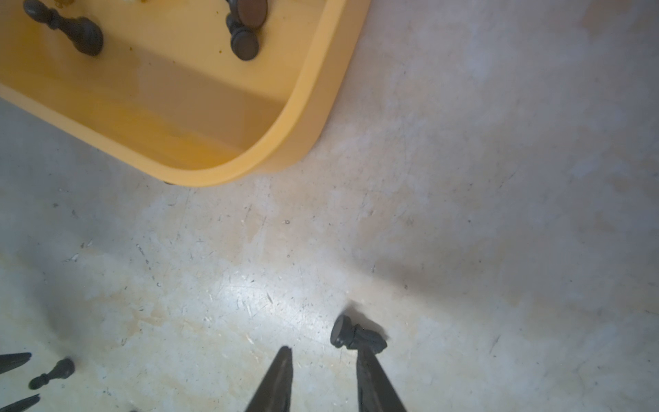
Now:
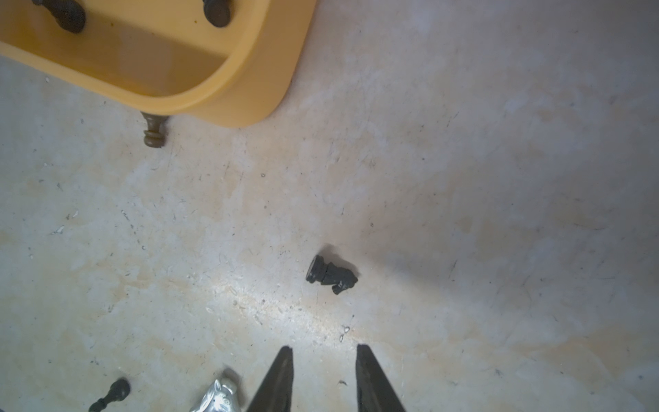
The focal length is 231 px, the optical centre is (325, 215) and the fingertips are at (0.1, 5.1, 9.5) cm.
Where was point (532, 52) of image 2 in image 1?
[610, 111]
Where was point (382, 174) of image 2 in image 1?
[420, 234]
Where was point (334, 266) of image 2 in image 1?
[361, 328]
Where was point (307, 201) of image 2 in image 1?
[335, 254]
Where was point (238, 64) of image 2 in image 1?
[281, 138]
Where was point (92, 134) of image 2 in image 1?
[108, 163]
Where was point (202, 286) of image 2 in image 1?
[218, 330]
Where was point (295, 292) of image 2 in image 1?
[316, 348]
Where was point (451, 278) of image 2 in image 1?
[492, 353]
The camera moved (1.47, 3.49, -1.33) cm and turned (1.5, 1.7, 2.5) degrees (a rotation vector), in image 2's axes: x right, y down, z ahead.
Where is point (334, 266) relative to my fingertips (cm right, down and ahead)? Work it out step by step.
In image 1: (361, 328)
Lens distortion: small
Without the rotation = (361, 328) rotated by (-1.5, -1.7, -2.5) degrees = (359, 334)
Parallax in y = 334 − 266 = 68 px
Pixels from centre = 334 − 215 = 119 px
Depth = (focal length × move down − pixels from centre × move ahead) / parallax = (231 × 3.49 − 119 × (-1.33)) / 68 = (806.19 − (-158.27)) / 68 = 964.46 / 68 = 14.2 cm
Right of the camera ≈ 0.5 cm
Down from the camera ≈ 2.9 cm
Offset = (right, down, depth) − fingertips = (0.5, 2.9, 14.2) − (0.1, 5.1, 9.5) = (0.4, -2.2, 4.7) cm
Between the fingers? no
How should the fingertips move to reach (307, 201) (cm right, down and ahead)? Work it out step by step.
In image 1: (335, 254)
Lens distortion: small
Without the rotation = (335, 254) rotated by (-1.5, -1.7, -2.5) degrees = (330, 260)
Parallax in y = 260 − 201 = 59 px
Pixels from centre = 260 − 215 = 45 px
Depth = (focal length × move down − pixels from centre × move ahead) / parallax = (231 × 3.49 − 45 × (-1.33)) / 59 = (806.19 − (-59.85)) / 59 = 866.04 / 59 = 14.7 cm
Right of the camera = (x − centre x) × depth / focal length = (307 − 325) × 14.7 / 231 = -1.1 cm
Down from the camera = (y − centre y) × depth / focal length = (201 − 215) × 14.7 / 231 = -0.9 cm
Offset = (right, down, depth) − fingertips = (-1.1, -0.9, 14.7) − (0.1, 5.1, 9.5) = (-1.2, -6.0, 5.2) cm
Between the fingers? no
